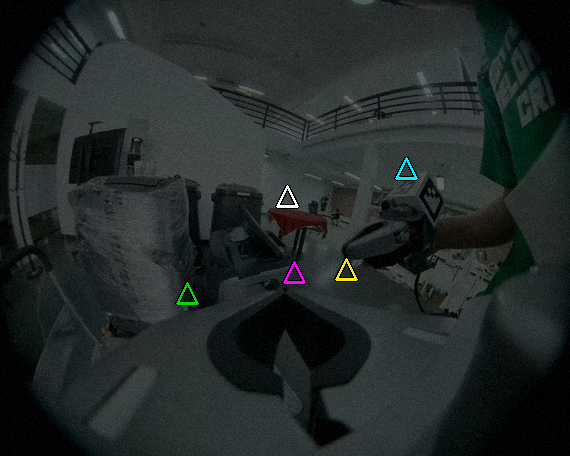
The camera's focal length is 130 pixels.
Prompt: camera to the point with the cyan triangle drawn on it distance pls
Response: About 2.82 meters.

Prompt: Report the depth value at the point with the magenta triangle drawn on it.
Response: About 1.87 meters.

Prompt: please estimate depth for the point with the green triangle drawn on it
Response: About 0.65 meters.

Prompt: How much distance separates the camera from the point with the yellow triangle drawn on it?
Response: About 2.14 meters.

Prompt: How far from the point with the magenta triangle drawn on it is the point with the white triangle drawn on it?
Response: About 3.57 meters.

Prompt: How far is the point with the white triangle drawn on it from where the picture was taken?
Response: About 5.00 meters.

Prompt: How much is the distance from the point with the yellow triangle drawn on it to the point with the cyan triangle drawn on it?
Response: About 3.29 meters.

